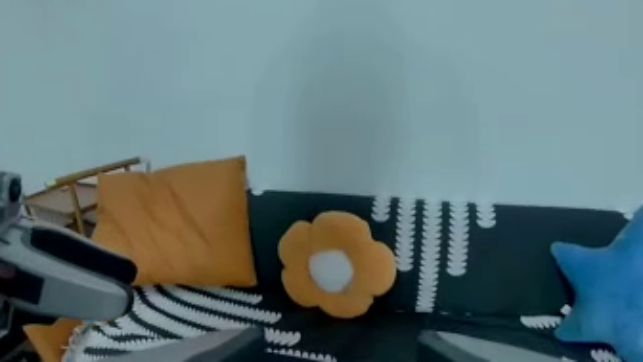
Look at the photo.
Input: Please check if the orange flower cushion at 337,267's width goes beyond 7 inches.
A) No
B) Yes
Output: B
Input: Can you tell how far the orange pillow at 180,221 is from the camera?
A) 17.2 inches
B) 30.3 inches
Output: B
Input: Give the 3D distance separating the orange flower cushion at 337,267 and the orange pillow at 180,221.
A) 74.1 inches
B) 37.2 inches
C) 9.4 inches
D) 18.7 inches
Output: D
